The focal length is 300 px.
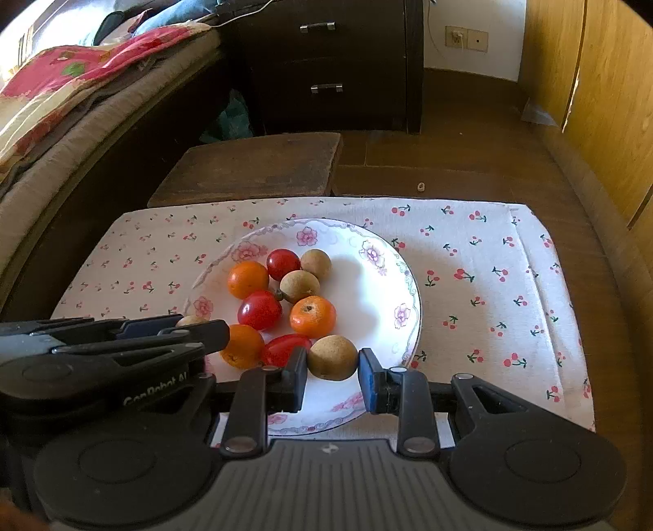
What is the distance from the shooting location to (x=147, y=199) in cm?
51.2

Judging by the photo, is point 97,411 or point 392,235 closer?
point 97,411

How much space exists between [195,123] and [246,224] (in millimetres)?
500

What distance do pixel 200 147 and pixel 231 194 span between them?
7.30 inches

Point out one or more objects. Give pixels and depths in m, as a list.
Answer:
- cherry-print cloth (481, 282): 0.245 m
- flowered plate (408, 282): 0.218 m

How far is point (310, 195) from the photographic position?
346mm

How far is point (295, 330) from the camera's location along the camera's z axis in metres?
0.222

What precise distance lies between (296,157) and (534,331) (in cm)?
35.6

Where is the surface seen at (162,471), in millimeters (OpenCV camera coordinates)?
(-32, 36, 44)

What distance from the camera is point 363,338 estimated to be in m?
0.224

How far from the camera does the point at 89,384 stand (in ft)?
0.203

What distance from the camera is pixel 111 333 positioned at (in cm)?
14.0

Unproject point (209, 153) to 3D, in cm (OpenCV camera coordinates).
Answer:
(-19.7, -21.6, 44.4)

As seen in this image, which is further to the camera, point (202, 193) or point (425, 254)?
point (202, 193)

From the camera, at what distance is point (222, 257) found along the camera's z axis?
0.262 meters

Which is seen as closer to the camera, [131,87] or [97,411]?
[97,411]

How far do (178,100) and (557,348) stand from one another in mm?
793

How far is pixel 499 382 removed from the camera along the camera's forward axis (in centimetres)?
19.2
